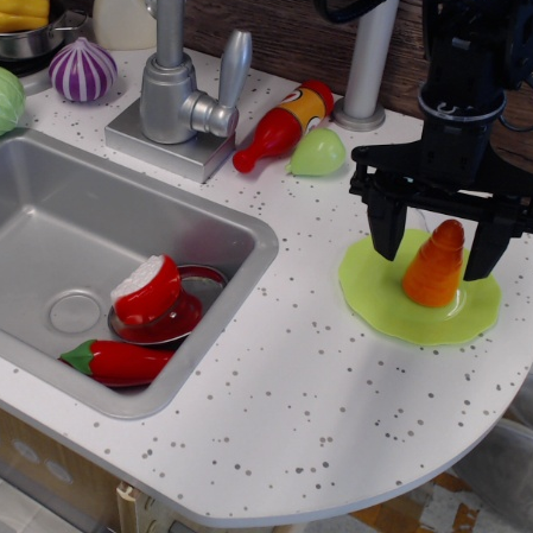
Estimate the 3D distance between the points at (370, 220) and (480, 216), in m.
0.058
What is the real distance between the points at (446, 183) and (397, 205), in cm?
3.4
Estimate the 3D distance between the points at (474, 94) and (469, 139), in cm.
2.7
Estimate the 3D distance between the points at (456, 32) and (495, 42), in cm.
1.8
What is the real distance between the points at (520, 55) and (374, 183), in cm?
10.5
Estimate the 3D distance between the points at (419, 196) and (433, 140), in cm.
4.4
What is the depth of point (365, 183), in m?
0.408
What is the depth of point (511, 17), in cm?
29.8
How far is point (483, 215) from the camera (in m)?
0.386
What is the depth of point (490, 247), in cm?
38.6
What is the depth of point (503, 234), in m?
0.377
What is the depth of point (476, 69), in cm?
32.4
